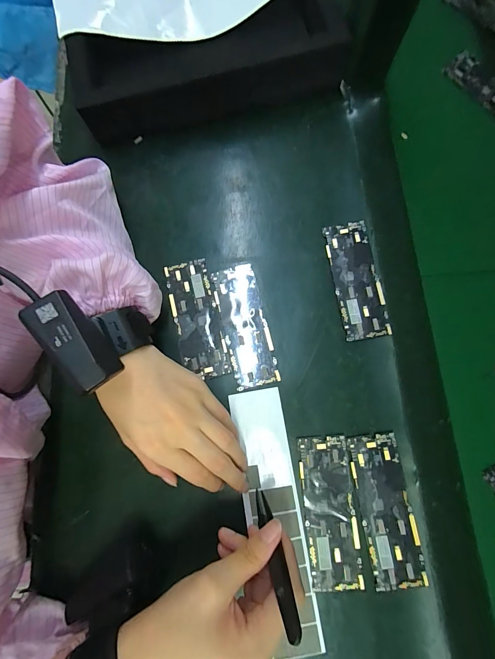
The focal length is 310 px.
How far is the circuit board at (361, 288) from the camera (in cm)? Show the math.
Edge pixels: (344, 224), (369, 338)
Physical size parallel to the image plane: about 12.0 cm
Size in the image = sqrt((369 - 344)^2 + (338 - 224)^2) = 117 px
Depth = focal length * physical size / size in the image = 310 * 12.0 / 117 = 31.8 cm
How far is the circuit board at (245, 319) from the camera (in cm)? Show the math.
Edge pixels: (230, 266), (260, 387)
Physical size parallel to the image plane: about 12.6 cm
Size in the image = sqrt((260 - 230)^2 + (387 - 266)^2) = 125 px
Depth = focal length * physical size / size in the image = 310 * 12.6 / 125 = 31.2 cm
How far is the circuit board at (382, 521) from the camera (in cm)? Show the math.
Edge pixels: (370, 435), (404, 589)
Physical size parallel to the image plane: about 14.0 cm
Size in the image = sqrt((404 - 370)^2 + (589 - 435)^2) = 158 px
Depth = focal length * physical size / size in the image = 310 * 14.0 / 158 = 27.5 cm
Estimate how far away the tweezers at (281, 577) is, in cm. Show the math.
Edge pixels: (259, 489), (296, 646)
Physical size parallel to the image plane: about 11.7 cm
Size in the image = sqrt((296 - 259)^2 + (646 - 489)^2) = 161 px
Depth = focal length * physical size / size in the image = 310 * 11.7 / 161 = 22.5 cm
